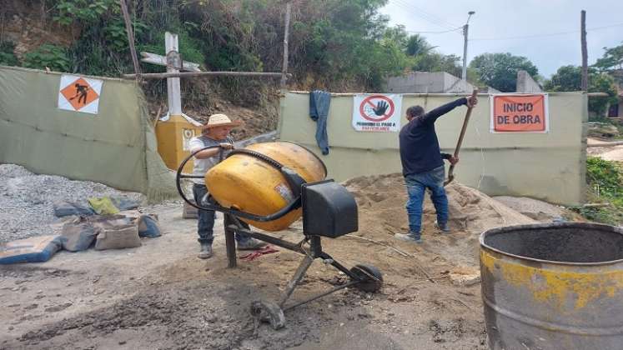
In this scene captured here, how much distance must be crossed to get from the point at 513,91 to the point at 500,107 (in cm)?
3390

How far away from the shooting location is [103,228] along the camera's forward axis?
4672 millimetres

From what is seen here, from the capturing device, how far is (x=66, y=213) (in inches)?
229

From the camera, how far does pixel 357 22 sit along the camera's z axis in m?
16.6

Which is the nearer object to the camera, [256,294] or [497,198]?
[256,294]

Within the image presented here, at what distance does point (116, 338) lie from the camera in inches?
106

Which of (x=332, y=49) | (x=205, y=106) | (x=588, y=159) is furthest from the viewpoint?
(x=332, y=49)

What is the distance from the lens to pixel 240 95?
43.1 ft

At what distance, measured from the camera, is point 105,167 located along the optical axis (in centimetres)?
697

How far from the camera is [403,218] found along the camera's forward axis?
5.70 m

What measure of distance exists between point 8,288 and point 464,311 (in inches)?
138

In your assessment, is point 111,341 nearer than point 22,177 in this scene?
Yes

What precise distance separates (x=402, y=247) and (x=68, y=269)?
10.5 ft

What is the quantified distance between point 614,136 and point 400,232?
20.7 meters

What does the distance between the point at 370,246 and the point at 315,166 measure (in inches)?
68.1

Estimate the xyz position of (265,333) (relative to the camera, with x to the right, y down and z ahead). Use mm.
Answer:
(-283, 981, 2752)

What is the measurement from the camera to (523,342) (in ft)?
6.66

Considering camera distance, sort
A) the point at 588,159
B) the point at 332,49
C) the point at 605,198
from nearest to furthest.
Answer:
the point at 605,198 → the point at 588,159 → the point at 332,49

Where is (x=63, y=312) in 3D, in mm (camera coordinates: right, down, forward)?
(-1735, 961, 3121)

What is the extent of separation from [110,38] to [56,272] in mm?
7532

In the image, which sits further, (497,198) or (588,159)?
(588,159)

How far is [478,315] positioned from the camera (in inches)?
118

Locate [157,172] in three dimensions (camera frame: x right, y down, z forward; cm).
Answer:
(-238, -3, 688)
